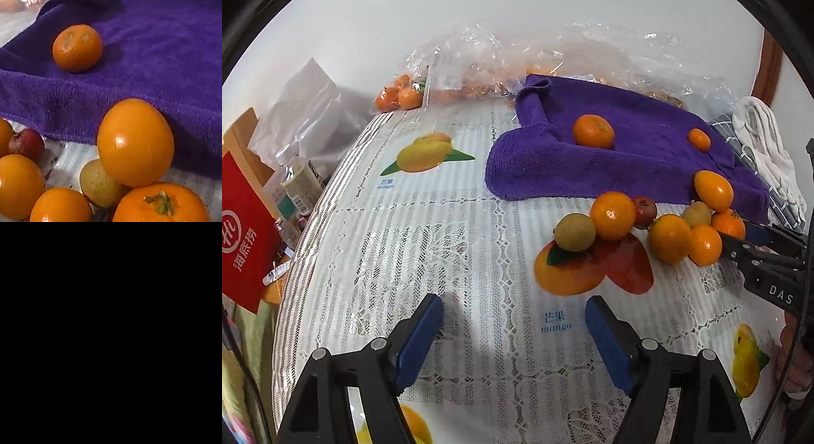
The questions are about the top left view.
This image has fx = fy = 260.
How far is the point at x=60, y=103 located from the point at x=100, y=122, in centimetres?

Straight line: 2.8 cm.

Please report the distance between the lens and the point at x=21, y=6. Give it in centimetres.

Maybe 35.9 cm.

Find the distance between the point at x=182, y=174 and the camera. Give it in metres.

Its depth is about 0.133 m.

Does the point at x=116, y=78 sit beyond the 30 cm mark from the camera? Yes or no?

No.

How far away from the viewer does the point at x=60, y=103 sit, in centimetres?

Its depth is about 15.3 cm.

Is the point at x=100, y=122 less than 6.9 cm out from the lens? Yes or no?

No.

